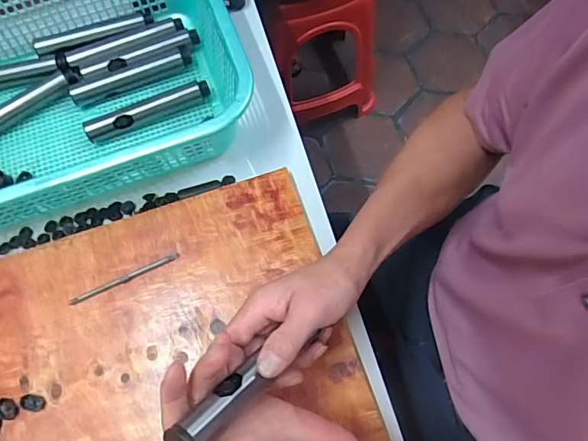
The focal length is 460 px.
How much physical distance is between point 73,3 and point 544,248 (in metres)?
0.589

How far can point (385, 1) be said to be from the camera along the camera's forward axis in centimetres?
145.7

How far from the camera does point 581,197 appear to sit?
265 mm

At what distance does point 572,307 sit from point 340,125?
108.0 cm

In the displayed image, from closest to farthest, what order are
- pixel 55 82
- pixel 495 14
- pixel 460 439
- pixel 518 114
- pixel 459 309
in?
pixel 518 114 → pixel 459 309 → pixel 460 439 → pixel 55 82 → pixel 495 14

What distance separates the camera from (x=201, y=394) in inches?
12.46

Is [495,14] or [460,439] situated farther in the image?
[495,14]

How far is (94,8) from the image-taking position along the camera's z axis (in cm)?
58.4

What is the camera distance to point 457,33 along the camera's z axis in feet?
4.598

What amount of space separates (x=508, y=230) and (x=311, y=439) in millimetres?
204

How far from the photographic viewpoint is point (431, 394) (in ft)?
1.673

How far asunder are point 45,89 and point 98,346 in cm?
32.2

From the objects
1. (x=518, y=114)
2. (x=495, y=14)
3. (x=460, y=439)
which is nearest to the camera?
(x=518, y=114)

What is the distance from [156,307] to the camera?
0.466 metres

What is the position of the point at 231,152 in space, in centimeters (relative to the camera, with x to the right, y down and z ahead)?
(-7.3, -7.9, 54.0)

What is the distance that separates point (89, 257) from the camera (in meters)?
0.487

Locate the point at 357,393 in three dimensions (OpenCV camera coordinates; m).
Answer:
(0.059, 0.159, 0.425)

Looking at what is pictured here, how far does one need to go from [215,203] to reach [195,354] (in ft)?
0.525

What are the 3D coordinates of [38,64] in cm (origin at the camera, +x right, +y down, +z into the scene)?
(-31.8, -19.4, 57.4)

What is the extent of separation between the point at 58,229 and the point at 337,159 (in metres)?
0.874

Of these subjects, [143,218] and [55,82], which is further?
[55,82]

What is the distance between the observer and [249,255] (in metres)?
0.481

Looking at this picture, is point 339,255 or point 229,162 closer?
point 339,255
